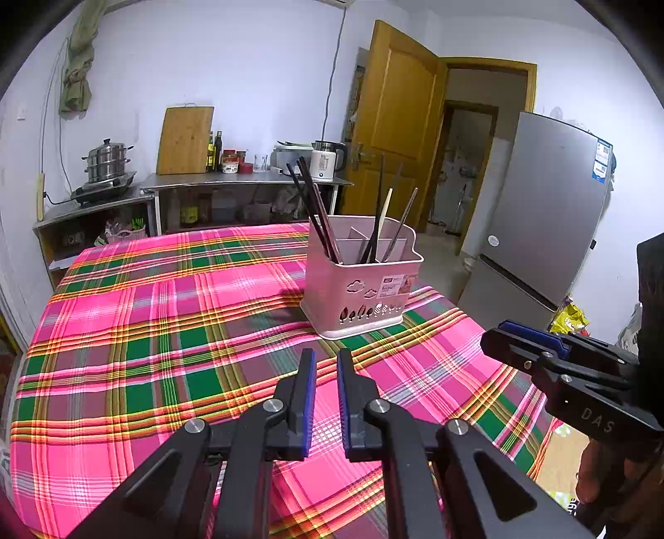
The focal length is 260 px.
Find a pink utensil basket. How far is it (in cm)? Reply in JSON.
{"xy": [353, 298], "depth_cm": 32.0}
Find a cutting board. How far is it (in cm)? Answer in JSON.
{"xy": [185, 129], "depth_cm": 112.3}
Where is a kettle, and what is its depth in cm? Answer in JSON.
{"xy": [323, 165], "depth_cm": 131.1}
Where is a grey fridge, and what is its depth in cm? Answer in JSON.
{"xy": [535, 268], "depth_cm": 83.5}
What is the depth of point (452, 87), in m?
2.265
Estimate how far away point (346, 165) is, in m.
1.505
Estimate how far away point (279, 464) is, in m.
0.186
